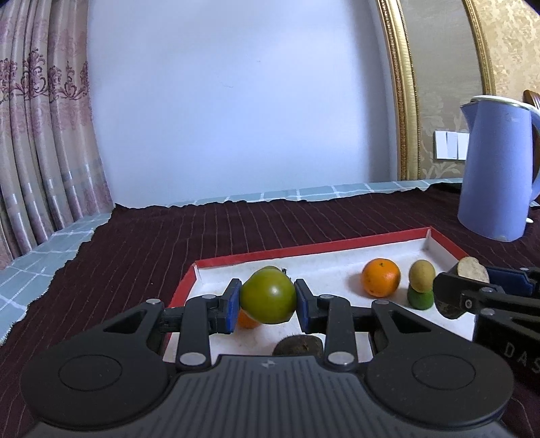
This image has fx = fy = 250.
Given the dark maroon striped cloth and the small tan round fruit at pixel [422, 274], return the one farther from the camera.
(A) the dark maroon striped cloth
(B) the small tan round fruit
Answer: (A) the dark maroon striped cloth
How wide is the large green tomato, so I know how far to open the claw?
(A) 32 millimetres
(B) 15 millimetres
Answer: (A) 32 millimetres
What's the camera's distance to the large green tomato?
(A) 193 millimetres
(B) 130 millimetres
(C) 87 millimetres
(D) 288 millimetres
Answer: (B) 130 millimetres
